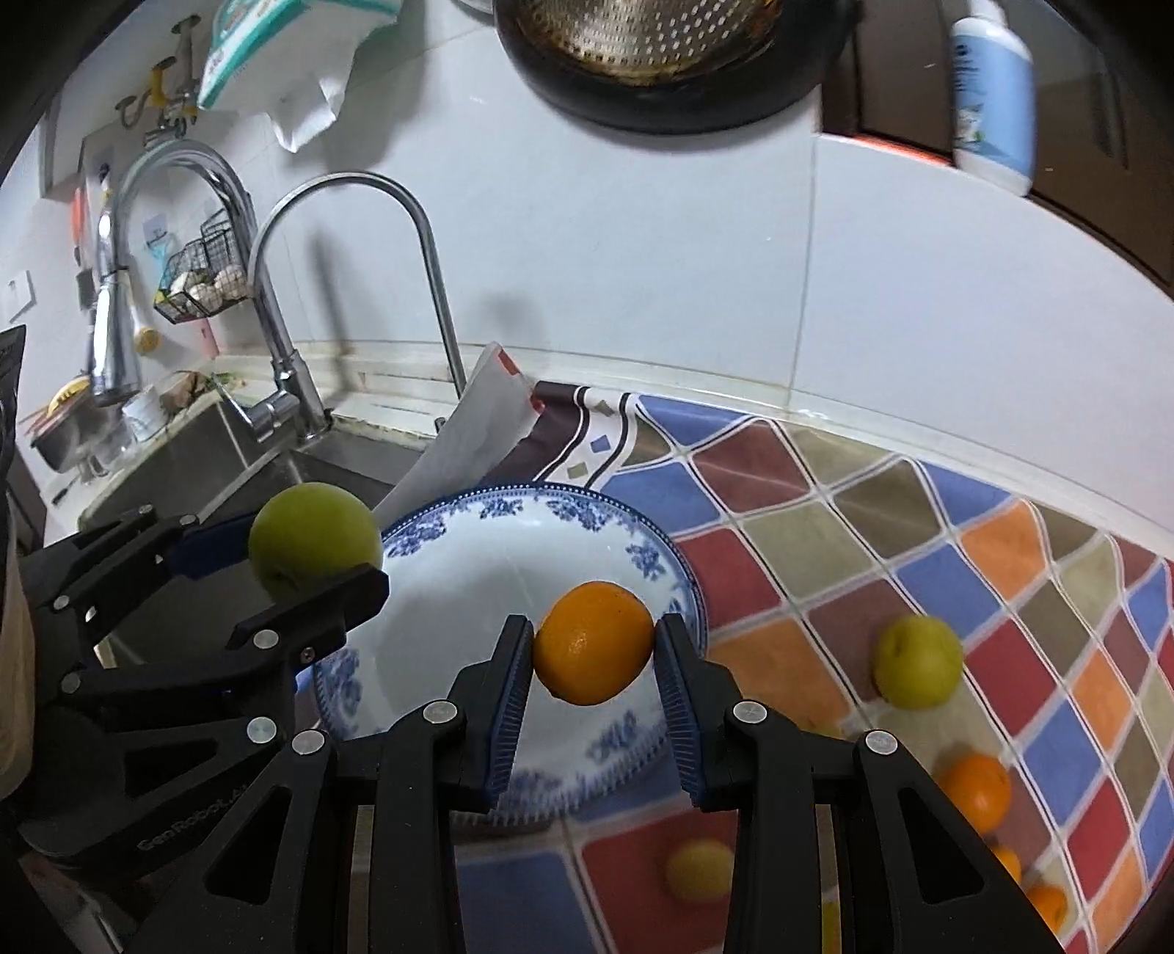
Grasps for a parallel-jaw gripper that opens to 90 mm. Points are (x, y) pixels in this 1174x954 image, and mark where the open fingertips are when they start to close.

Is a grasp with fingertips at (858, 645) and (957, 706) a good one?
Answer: Yes

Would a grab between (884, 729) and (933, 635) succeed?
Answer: Yes

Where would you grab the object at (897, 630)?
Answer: [[873, 622], [941, 730]]

